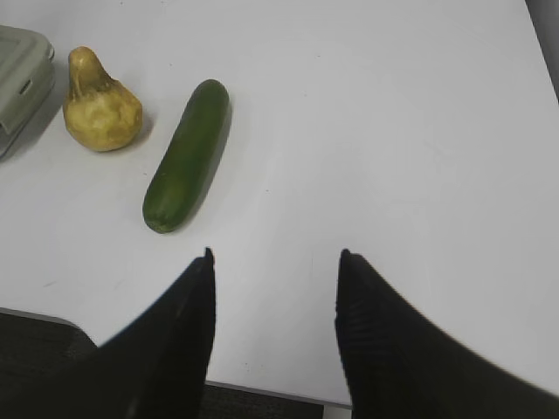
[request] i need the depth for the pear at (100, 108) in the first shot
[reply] Roughly 36.7cm.
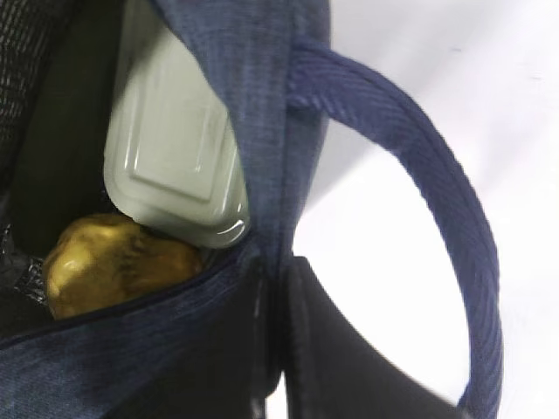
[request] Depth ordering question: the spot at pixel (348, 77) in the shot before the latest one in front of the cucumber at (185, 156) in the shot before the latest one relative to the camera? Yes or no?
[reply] no
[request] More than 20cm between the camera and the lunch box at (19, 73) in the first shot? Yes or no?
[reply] yes
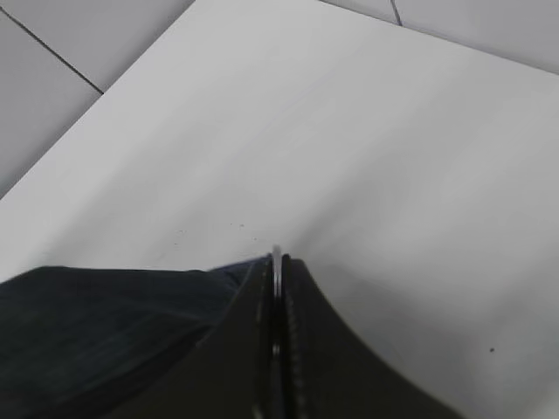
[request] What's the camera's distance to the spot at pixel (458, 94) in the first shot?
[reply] The camera is 49.8cm from the spot at pixel (458, 94) in the first shot.
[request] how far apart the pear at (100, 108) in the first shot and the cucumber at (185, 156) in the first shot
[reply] I get 8.3cm.
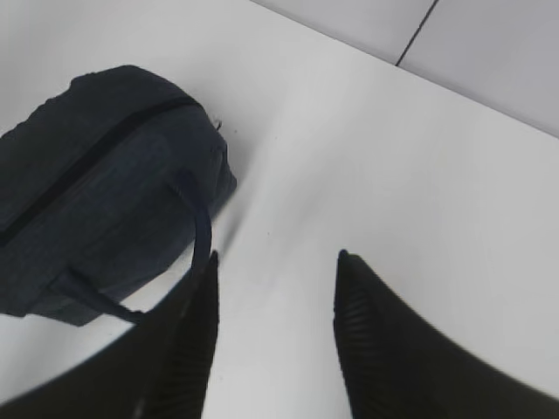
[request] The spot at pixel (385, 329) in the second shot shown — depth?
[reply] I'd estimate 29.4cm.
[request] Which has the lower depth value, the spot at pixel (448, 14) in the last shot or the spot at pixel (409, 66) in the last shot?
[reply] Should be the spot at pixel (448, 14) in the last shot.
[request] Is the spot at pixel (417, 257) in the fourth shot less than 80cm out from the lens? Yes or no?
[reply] yes
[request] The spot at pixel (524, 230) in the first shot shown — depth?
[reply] About 39.9cm.
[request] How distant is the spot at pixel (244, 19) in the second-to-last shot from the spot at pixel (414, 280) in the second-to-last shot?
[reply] It's about 45.4cm.
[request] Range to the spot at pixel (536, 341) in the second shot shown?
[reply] Around 28.5cm.
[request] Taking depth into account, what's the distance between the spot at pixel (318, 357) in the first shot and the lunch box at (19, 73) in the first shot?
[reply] Roughly 34.6cm.
